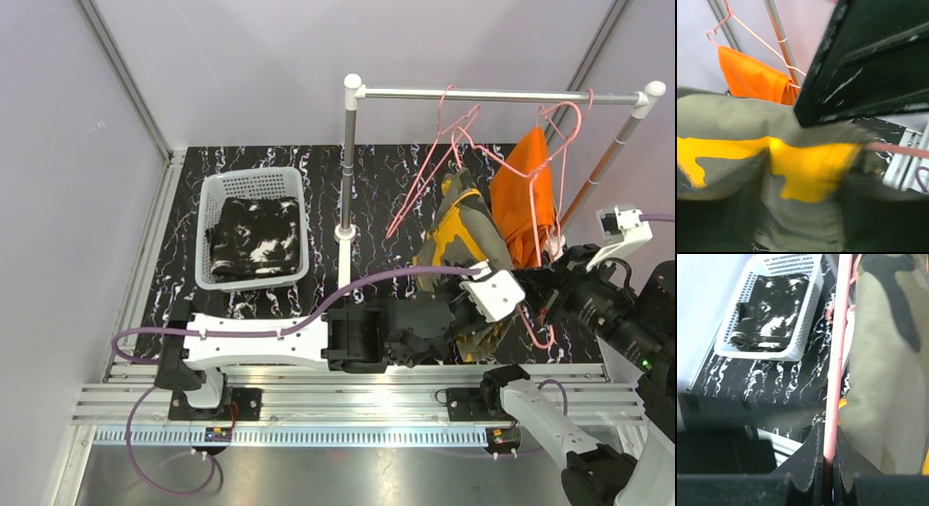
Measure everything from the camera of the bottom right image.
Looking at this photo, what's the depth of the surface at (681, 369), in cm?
about 97.1 cm
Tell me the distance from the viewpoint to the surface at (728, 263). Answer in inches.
about 41.1 in
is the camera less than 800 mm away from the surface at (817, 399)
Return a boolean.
true
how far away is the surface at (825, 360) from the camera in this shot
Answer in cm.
about 69.4 cm
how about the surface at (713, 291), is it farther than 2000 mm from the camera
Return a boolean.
false
